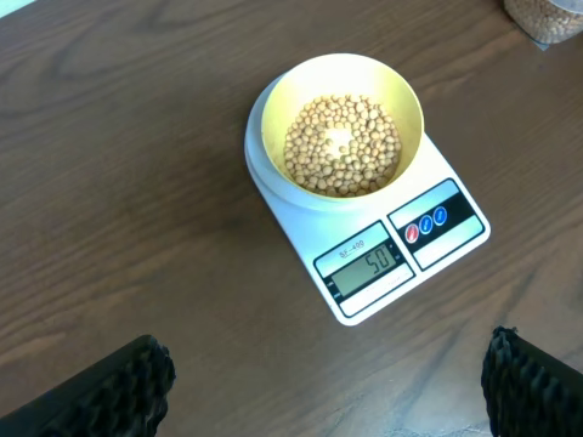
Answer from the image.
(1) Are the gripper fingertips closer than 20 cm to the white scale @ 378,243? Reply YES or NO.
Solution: NO
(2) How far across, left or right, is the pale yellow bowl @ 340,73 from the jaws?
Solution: right by 1.0 cm
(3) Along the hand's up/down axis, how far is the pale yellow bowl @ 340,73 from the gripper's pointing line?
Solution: up by 3.9 cm
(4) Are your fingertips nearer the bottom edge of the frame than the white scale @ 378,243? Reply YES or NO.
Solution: YES
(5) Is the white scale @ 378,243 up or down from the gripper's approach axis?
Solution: down
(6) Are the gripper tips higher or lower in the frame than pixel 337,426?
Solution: higher
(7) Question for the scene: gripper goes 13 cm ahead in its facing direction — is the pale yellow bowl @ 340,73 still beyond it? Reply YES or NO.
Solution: YES
